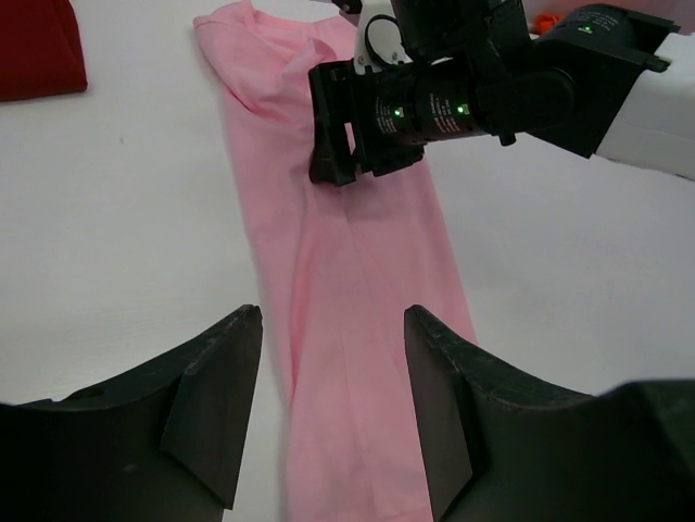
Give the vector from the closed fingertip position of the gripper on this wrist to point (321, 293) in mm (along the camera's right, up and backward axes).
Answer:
(-21, -8, -245)

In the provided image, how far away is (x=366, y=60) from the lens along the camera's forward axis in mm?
345

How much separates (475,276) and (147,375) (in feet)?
1.354

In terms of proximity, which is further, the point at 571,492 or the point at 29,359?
the point at 29,359

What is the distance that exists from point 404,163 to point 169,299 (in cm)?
23.7

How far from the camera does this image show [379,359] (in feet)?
1.265

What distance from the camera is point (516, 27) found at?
26.6 cm

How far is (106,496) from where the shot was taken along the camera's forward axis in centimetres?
6.0

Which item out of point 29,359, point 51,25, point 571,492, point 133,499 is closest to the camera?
point 571,492

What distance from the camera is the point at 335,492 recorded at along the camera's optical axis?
33.0 centimetres

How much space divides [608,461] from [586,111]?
0.809 feet

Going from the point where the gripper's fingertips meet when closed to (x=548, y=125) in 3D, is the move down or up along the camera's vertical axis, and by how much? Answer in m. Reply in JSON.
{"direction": "up", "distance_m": 0.098}

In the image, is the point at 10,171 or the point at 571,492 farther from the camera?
the point at 10,171

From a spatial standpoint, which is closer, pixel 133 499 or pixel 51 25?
pixel 133 499

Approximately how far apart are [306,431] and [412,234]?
22.3 cm

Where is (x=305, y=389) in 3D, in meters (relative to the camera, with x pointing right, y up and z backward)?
(-0.038, -0.103, -0.357)

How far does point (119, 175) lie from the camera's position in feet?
1.272

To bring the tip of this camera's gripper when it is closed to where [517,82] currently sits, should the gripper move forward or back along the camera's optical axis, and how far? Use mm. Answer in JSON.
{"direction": "forward", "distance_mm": 90}

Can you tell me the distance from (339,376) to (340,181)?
0.560 feet

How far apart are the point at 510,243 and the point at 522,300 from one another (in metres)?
0.071

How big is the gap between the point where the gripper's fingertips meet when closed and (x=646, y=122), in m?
0.202

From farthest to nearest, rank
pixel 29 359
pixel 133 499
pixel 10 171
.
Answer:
1. pixel 10 171
2. pixel 29 359
3. pixel 133 499

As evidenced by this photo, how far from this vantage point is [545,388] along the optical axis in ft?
0.249

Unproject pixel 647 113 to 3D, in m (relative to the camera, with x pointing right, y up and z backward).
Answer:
(0.156, 0.080, -0.220)

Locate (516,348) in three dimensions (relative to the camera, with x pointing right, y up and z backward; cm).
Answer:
(17.1, -8.4, -43.8)

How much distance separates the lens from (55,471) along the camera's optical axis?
51 mm

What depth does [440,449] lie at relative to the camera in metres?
0.093
